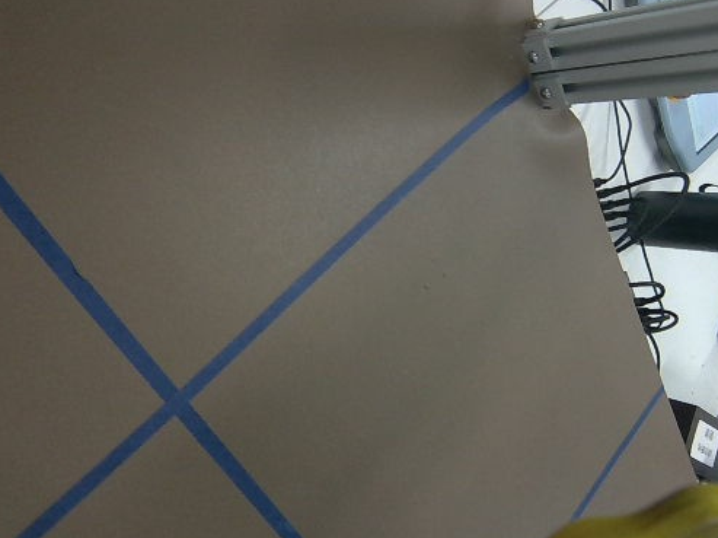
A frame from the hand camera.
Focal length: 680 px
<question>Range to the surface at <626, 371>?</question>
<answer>~69.2 cm</answer>
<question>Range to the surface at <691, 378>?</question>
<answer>~99.8 cm</answer>
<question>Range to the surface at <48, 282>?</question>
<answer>~34.7 cm</answer>
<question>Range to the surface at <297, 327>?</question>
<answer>~44.1 cm</answer>
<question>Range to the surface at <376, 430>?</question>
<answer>~49.3 cm</answer>
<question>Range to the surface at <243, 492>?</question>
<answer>~43.1 cm</answer>
